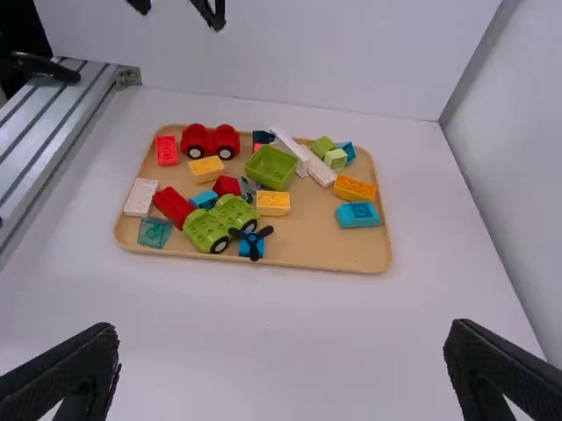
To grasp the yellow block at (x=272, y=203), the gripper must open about 4.7cm.
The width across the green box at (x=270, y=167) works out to 6.9cm.
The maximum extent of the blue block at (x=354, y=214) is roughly 6.1cm.
